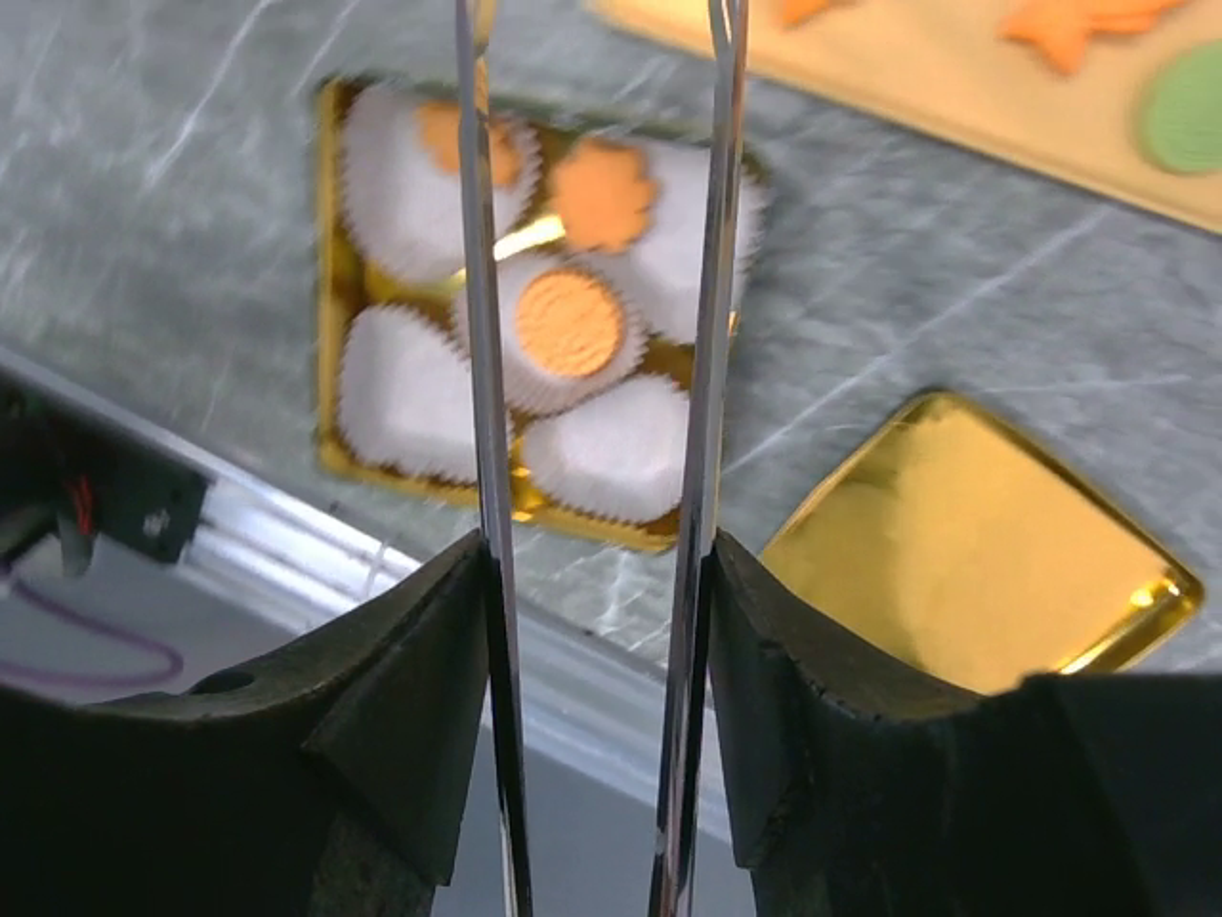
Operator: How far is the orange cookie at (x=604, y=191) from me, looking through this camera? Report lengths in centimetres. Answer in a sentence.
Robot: The estimated depth of the orange cookie at (x=604, y=191) from the camera is 30.1 cm.
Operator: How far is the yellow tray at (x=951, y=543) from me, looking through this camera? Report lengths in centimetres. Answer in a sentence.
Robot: The estimated depth of the yellow tray at (x=951, y=543) from the camera is 36.7 cm.
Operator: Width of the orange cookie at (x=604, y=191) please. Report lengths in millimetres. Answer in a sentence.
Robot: The real width of the orange cookie at (x=604, y=191) is roughly 43 mm.
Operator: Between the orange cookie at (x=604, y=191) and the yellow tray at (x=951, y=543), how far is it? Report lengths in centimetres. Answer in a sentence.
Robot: The estimated distance from the orange cookie at (x=604, y=191) to the yellow tray at (x=951, y=543) is 23.5 cm.
